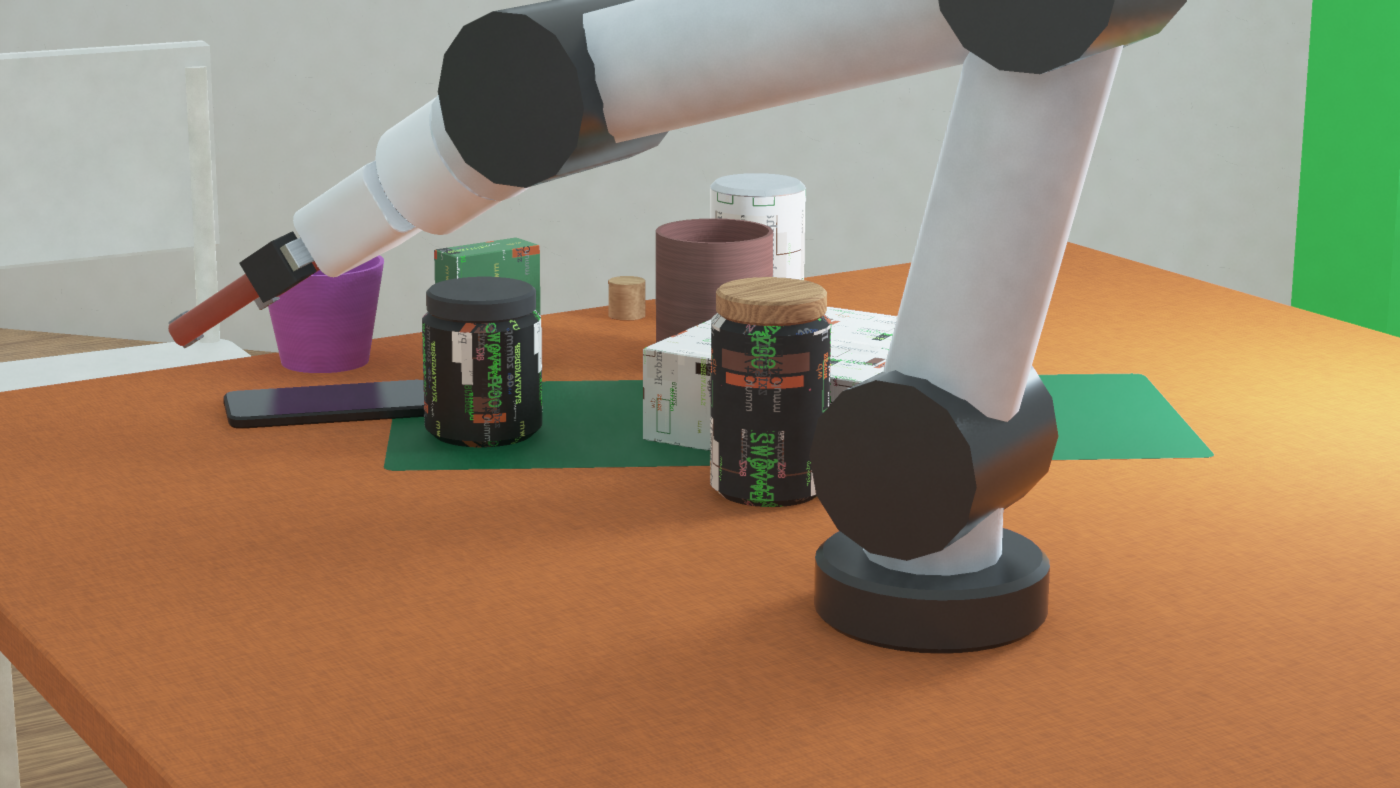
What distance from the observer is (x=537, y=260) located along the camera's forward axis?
181.9 cm

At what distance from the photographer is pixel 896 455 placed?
129.5cm

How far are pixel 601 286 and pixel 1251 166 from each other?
48.34 inches

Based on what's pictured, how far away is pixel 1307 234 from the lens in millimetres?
2973

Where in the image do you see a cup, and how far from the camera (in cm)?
(328, 320), 181.1 cm

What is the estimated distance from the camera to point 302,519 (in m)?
1.513

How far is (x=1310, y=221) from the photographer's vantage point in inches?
116.75

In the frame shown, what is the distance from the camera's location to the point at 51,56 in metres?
3.109

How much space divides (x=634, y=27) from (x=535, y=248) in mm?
493

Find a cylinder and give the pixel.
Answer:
(626, 298)

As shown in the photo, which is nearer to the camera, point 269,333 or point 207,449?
point 207,449

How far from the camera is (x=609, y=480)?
1.589 m

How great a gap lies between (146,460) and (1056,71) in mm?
695

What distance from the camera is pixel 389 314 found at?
491.5cm

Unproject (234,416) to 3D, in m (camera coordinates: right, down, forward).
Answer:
(-0.313, 0.015, 1.692)

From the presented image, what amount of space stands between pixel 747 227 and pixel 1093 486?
1.313 ft

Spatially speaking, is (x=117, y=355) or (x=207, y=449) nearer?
(x=207, y=449)

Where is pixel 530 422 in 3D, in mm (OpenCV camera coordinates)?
(-112, 19, 1662)

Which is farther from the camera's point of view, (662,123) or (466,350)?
(466,350)
